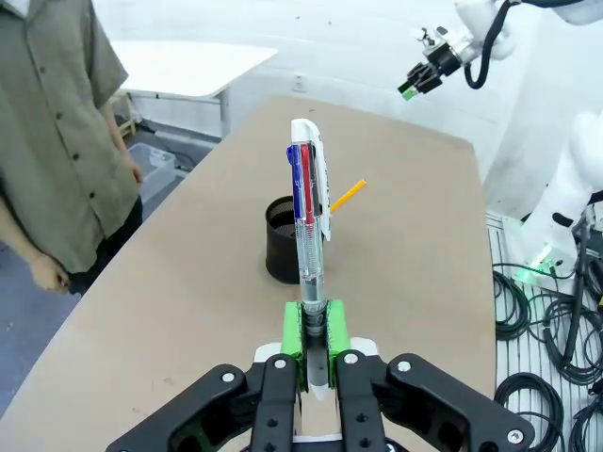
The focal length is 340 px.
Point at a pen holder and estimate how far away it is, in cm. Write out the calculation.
Position in the image: (281, 247)
Endpoints: (277, 198), (283, 282)
Apparent size = sqrt((283 - 277)^2 + (282 - 198)^2) = 84 px
Actual size: about 11.8 cm
Distance from the camera = focal length * actual size / apparent size = 340 * 11.8 / 84 = 47.8 cm
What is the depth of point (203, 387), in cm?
9.1
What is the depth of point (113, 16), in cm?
183.1
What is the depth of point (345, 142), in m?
0.764
